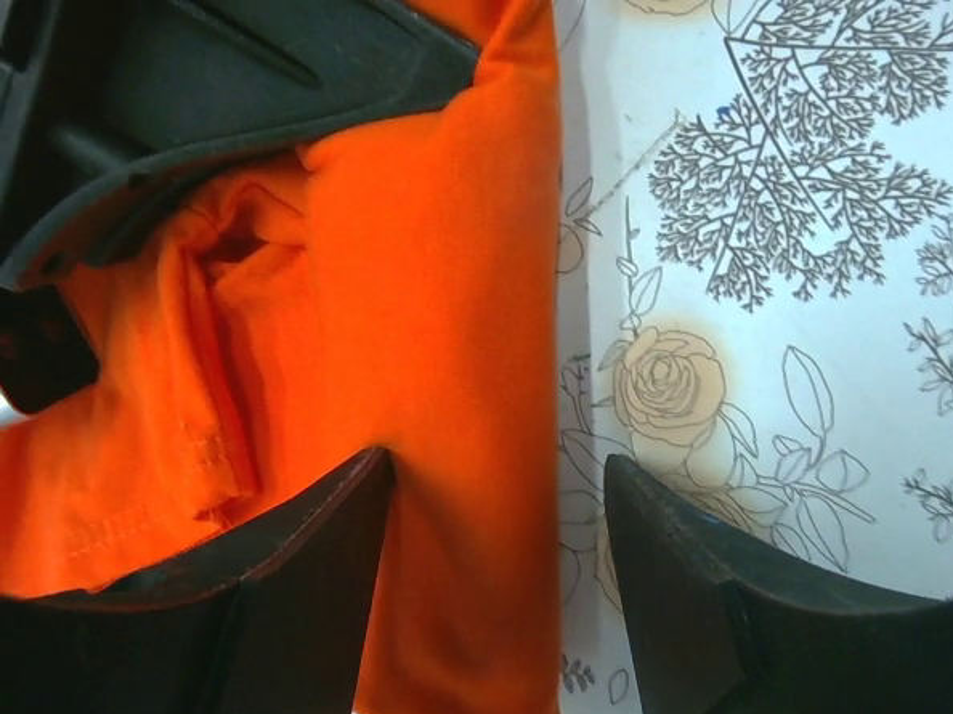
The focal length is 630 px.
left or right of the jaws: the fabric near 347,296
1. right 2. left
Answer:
2. left
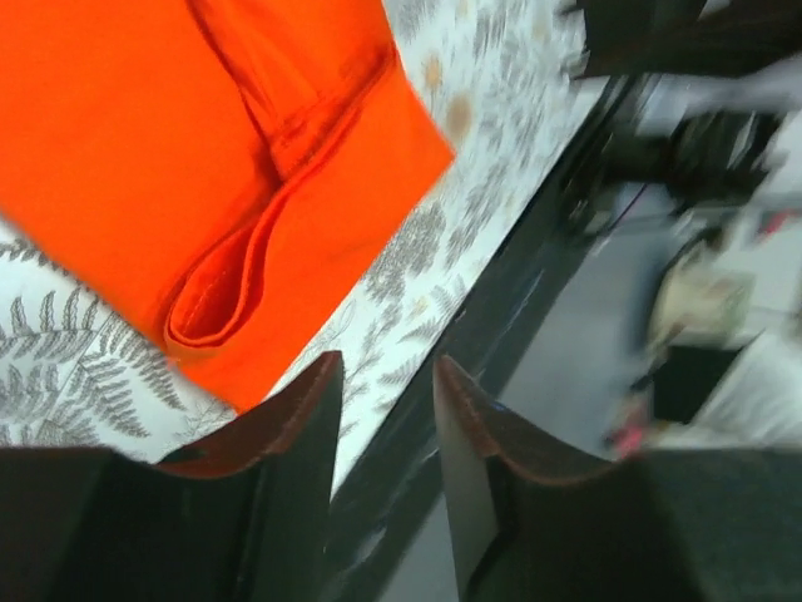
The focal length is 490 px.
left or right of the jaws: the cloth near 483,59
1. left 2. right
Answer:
2. right
